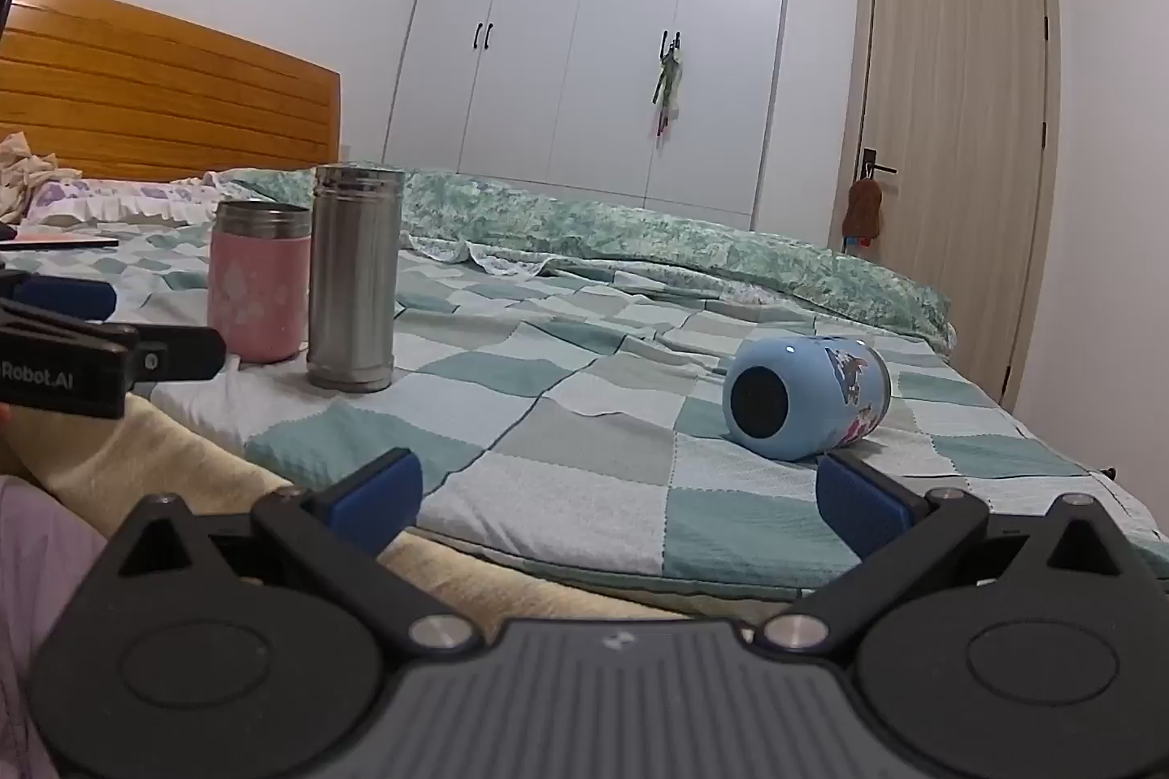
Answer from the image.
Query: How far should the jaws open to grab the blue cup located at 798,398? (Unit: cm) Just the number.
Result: 7.6
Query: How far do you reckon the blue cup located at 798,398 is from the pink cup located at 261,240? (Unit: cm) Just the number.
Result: 37.3
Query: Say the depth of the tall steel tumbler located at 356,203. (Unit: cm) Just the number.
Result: 35.4
